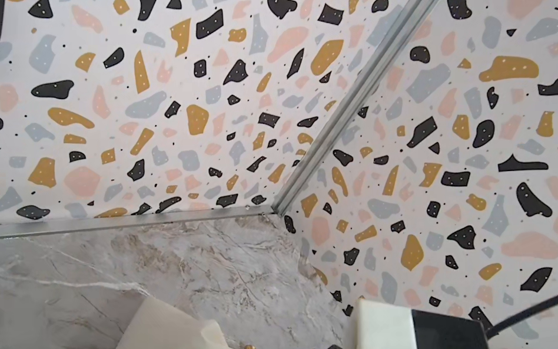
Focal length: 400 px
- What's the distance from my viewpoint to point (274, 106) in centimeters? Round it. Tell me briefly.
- Estimated at 77 cm.
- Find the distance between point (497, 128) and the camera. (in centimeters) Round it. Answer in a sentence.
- It's 73 cm away.
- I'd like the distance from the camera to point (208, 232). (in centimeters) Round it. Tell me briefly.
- Approximately 77 cm.
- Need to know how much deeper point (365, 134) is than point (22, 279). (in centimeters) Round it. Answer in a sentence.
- My estimate is 40 cm.
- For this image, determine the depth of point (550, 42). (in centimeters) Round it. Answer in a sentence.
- I'd say 69 cm.
